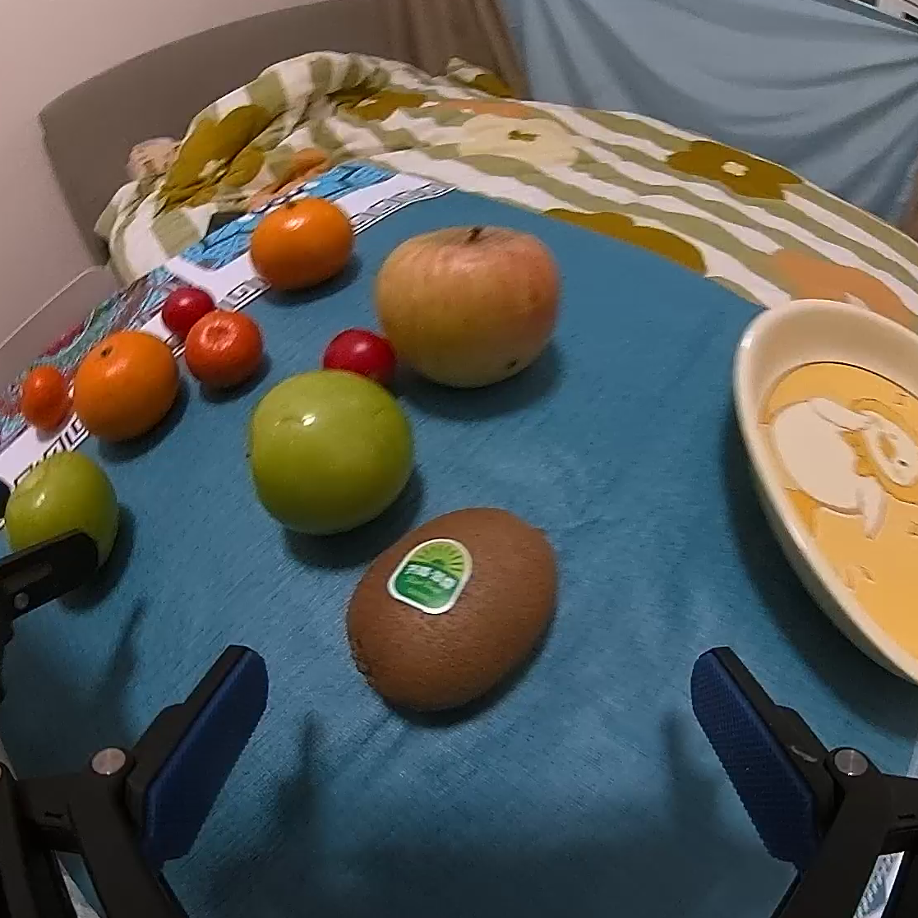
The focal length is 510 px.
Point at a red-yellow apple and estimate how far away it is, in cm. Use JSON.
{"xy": [466, 302], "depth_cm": 16.1}
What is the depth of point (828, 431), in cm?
18.5
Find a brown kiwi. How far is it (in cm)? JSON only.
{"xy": [450, 606], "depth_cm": 12.1}
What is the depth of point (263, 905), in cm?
10.7
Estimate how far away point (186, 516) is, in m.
0.18
